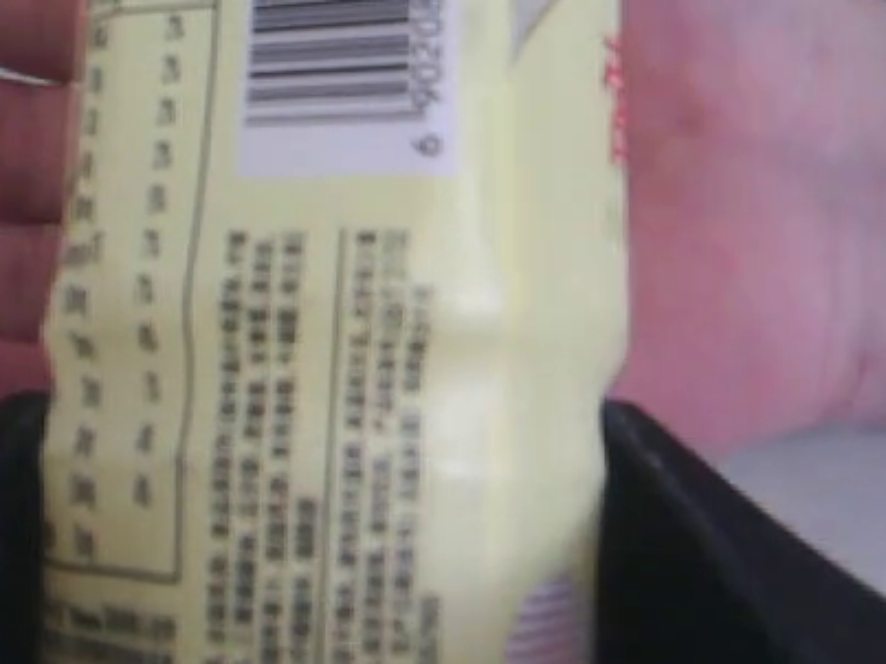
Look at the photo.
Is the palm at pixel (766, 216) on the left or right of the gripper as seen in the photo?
Right.
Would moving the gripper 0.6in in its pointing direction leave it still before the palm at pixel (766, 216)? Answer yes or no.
Yes.
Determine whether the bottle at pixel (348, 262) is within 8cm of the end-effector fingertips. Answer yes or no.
Yes.
